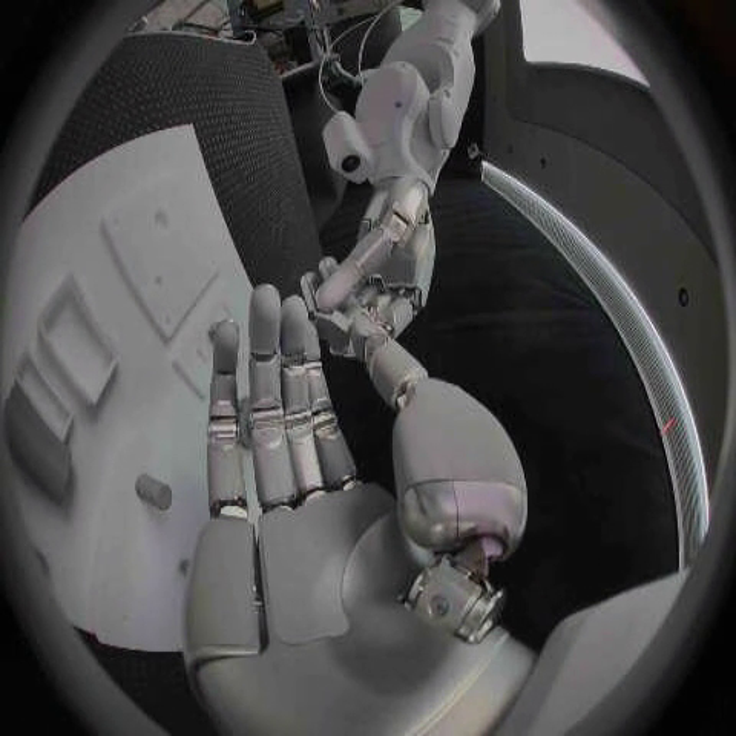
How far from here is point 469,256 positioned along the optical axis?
112.0 cm

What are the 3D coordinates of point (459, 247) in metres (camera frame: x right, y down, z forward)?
(0.626, -0.618, 1.177)

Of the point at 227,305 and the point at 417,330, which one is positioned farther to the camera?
the point at 417,330

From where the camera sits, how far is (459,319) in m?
0.900

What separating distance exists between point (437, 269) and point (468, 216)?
0.738m

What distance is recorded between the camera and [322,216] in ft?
3.390

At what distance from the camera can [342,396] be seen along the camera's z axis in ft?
2.578

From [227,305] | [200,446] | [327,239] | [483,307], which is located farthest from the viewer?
[327,239]

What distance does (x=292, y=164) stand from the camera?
431 millimetres

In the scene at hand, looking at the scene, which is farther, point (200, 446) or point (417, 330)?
point (417, 330)

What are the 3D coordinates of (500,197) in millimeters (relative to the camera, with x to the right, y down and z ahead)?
(1400, -1379, 1559)

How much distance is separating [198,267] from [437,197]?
2.030m

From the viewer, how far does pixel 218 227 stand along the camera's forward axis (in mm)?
216

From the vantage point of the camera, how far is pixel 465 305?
3.063 feet

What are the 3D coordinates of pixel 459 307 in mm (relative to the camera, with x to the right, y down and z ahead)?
(471, -230, 934)

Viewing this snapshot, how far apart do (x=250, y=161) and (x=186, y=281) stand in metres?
0.246

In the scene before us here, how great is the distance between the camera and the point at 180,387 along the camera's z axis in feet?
0.530

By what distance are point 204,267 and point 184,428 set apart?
15.2 centimetres

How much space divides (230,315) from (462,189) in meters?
2.318

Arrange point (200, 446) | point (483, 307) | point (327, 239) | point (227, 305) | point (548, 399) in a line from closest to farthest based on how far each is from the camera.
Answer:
point (200, 446) → point (227, 305) → point (548, 399) → point (483, 307) → point (327, 239)

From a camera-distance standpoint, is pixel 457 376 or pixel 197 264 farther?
pixel 457 376

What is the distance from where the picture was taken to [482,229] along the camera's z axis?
127.1 cm

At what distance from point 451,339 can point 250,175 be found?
2.770ft
